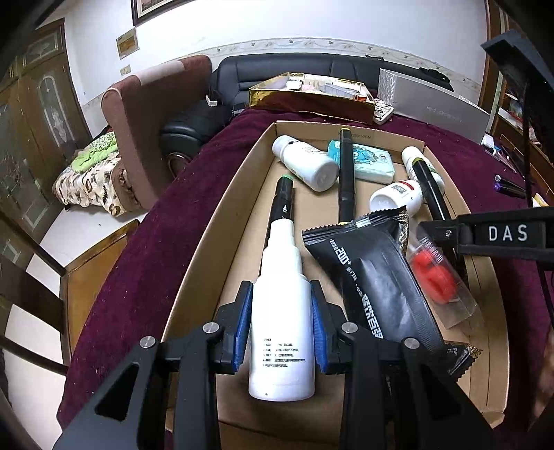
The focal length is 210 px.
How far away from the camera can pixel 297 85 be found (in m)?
0.387

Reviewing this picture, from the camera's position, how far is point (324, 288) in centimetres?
13.3

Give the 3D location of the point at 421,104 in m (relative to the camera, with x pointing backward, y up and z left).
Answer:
(-0.326, 0.291, -0.321)

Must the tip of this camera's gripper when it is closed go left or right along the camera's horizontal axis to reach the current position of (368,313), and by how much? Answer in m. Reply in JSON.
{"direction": "right", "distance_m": 0.044}

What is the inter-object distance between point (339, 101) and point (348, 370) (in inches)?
14.37

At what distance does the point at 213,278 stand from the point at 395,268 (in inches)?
4.12

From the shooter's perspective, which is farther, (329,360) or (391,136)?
(391,136)

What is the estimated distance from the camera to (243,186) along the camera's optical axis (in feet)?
0.563

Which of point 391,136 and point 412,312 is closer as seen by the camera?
point 412,312

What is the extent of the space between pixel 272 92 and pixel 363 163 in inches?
8.98

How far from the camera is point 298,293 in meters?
0.097

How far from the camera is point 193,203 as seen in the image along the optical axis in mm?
189

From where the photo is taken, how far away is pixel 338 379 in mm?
96

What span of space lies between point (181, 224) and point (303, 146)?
0.444 feet

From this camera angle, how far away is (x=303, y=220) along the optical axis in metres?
0.173

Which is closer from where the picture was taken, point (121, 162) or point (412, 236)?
point (412, 236)

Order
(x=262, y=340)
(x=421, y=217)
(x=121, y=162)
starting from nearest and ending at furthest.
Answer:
(x=262, y=340) → (x=421, y=217) → (x=121, y=162)

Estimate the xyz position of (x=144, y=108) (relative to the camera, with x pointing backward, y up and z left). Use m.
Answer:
(-0.833, 0.682, 0.721)

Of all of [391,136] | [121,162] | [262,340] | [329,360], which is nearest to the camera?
[329,360]

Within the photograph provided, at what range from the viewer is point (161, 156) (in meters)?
1.097

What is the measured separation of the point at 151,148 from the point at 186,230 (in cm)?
116.7

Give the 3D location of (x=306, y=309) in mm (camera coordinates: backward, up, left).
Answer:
(-95, -35, -13)

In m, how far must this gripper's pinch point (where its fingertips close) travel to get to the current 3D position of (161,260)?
0.094

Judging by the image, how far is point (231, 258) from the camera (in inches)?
5.88

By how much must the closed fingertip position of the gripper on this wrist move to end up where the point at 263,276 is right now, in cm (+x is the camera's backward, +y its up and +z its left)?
(2.5, 1.4, 0.7)

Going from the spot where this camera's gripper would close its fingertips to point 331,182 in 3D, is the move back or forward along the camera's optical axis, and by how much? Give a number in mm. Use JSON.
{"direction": "forward", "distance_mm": 58}

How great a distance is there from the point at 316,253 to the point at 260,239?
0.053 m
